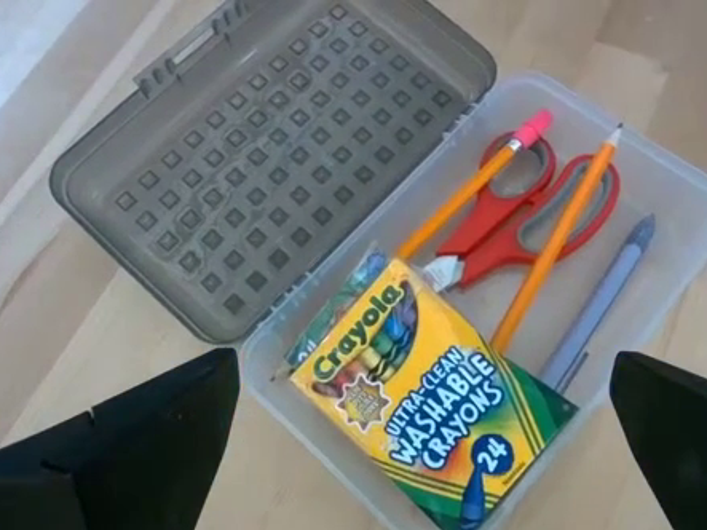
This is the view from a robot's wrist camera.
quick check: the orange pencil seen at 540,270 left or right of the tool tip Right
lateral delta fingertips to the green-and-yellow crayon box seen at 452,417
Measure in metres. Right 0.019 m
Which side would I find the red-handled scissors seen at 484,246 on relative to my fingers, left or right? Right
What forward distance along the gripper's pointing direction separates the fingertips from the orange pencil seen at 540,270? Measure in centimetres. 13.7 cm
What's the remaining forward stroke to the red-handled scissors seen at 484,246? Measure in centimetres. 16.5 cm
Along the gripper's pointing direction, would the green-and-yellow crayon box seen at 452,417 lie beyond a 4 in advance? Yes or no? No
